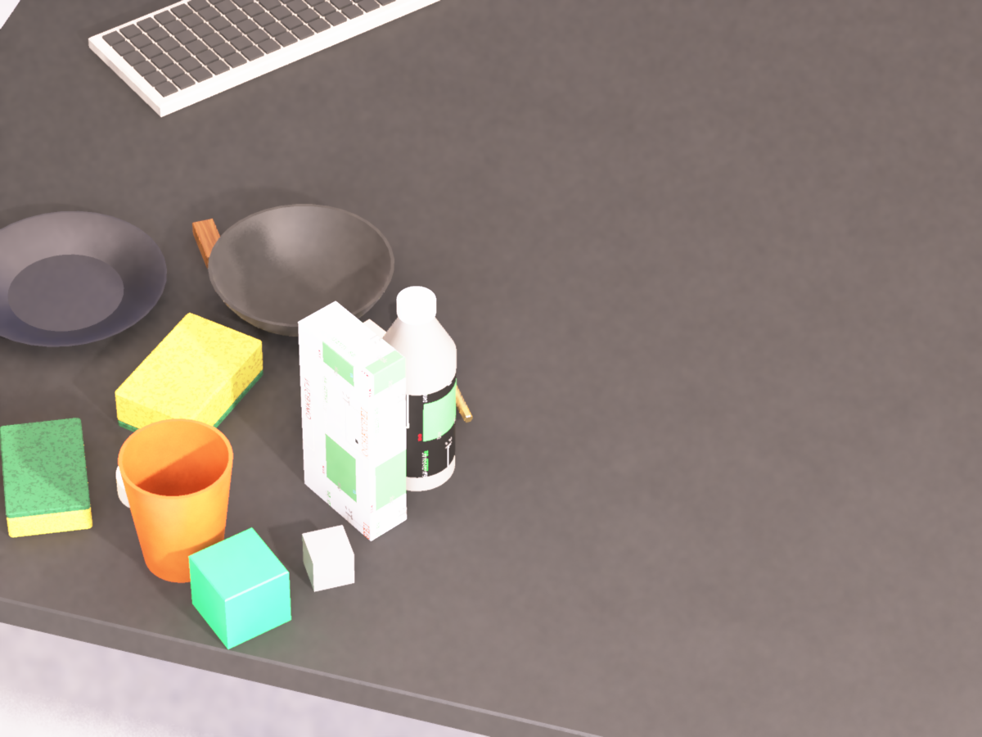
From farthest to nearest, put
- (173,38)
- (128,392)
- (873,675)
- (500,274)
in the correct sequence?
(173,38) → (500,274) → (128,392) → (873,675)

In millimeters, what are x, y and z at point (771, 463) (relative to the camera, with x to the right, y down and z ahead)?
(229, 78, 2392)

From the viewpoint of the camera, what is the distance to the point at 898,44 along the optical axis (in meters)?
2.810

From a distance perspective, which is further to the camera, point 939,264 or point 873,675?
point 939,264

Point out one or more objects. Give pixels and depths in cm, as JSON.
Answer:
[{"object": "block", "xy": [240, 588], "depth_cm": 220.8}, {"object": "cup", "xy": [177, 491], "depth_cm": 230.5}]

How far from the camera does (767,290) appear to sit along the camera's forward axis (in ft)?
8.359

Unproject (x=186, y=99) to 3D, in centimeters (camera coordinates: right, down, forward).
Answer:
(-28.3, -25.0, 271.4)

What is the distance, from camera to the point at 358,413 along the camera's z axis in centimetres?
223.7

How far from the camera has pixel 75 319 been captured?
2.500 m

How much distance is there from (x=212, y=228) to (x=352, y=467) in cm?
37.5

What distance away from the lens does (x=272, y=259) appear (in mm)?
2549

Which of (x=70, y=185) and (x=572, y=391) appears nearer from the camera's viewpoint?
(x=572, y=391)

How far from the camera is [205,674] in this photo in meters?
3.144

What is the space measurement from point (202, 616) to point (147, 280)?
38.2cm

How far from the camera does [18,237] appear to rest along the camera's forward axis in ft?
8.395

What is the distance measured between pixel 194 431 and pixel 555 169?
54.0 centimetres

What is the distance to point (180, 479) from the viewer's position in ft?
7.541

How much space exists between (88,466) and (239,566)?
21.7 centimetres
